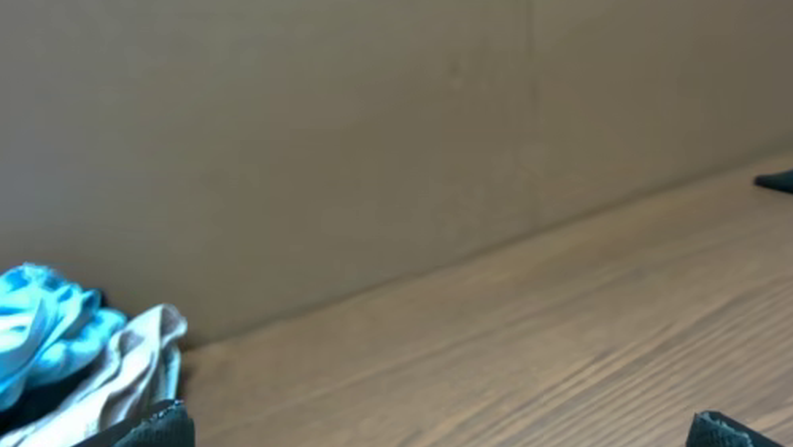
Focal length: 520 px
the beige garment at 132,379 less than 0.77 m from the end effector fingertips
yes
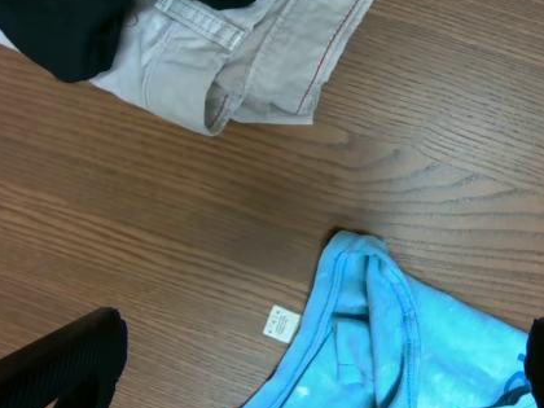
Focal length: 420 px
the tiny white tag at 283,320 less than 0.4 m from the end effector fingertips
yes
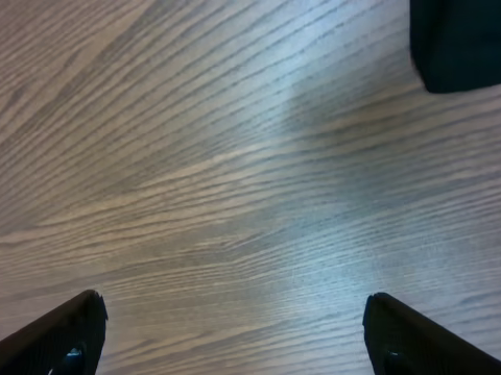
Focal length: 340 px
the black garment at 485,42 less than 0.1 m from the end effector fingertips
no
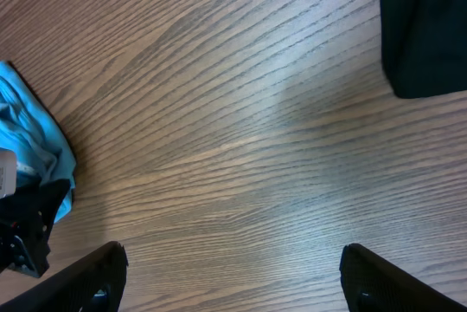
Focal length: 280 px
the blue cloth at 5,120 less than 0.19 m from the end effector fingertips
no
